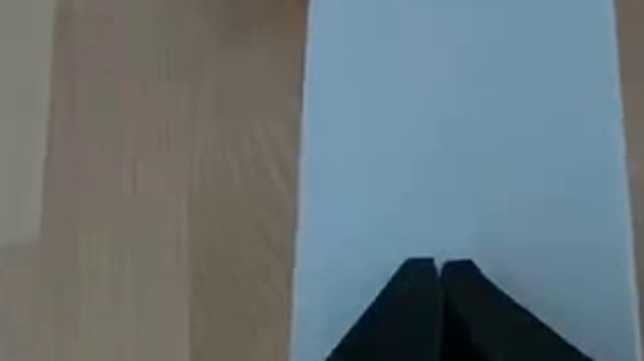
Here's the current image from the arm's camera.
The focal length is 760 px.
further back: the spot at (430, 36) or the spot at (5, 252): the spot at (5, 252)
the spot at (54, 317) observed depth: 16.7 cm
distance camera to the spot at (3, 348): 16.9 cm
point-to-point distance the spot at (241, 213)–the spot at (372, 133): 5.7 cm
more distant of the spot at (103, 150) / the spot at (372, 133): the spot at (103, 150)
the spot at (241, 213) depth from viewpoint: 15.8 cm
